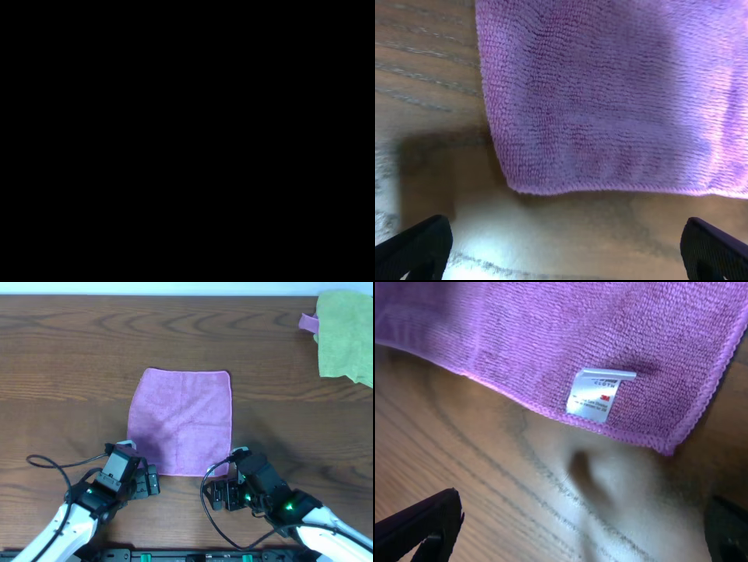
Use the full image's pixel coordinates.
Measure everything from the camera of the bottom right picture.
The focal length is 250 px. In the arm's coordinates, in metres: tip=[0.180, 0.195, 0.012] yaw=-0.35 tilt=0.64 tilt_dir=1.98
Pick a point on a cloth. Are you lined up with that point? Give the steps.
Cloth: pixel (553, 335)
Going straight down, the gripper lands at: (607, 495)
Error right in the picture ≈ -0.026 m
Error up in the picture ≈ 0.077 m
Picture right, in the arm's axes = (cos(yaw), sin(yaw)) = (cos(-0.35), sin(-0.35)) = (0.939, -0.343)
Picture up, in the arm's axes = (-sin(yaw), cos(yaw)) = (0.343, 0.939)
Move = error right × picture right + error up × picture up = -0.026 × (0.939, -0.343) + 0.077 × (0.343, 0.939) = (0.002, 0.081) m
Target = tip + move = (0.180, 0.195) + (0.002, 0.081) = (0.182, 0.276) m
Length of the move = √(0.002² + 0.081²) = 0.081 m
Lined up (within 0.02 m)? 0.081 ≥ 0.02, so no
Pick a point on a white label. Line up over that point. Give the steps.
White label: pixel (596, 395)
Going straight down, the gripper lands at: (607, 495)
Error right in the picture ≈ -0.002 m
Error up in the picture ≈ 0.045 m
Picture right, in the arm's axes = (cos(yaw), sin(yaw)) = (cos(-0.35), sin(-0.35)) = (0.939, -0.343)
Picture up, in the arm's axes = (-sin(yaw), cos(yaw)) = (0.343, 0.939)
Move = error right × picture right + error up × picture up = -0.002 × (0.939, -0.343) + 0.045 × (0.343, 0.939) = (0.014, 0.043) m
Target = tip + move = (0.180, 0.195) + (0.014, 0.043) = (0.194, 0.238) m
Length of the move = √(0.014² + 0.043²) = 0.045 m
Lined up before moving (within 0.02 m)? 0.045 ≥ 0.02, so no
